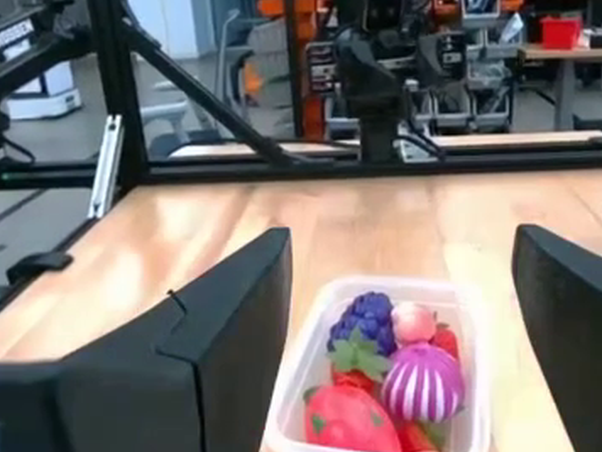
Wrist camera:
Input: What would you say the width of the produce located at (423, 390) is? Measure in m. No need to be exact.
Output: My estimate is 0.05m.
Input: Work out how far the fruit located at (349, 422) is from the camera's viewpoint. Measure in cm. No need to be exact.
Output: It's 30cm away.
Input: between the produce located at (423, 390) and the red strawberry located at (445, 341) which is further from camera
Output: I think the red strawberry.
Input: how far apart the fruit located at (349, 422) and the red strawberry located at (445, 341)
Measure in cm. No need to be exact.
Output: 11cm or so.
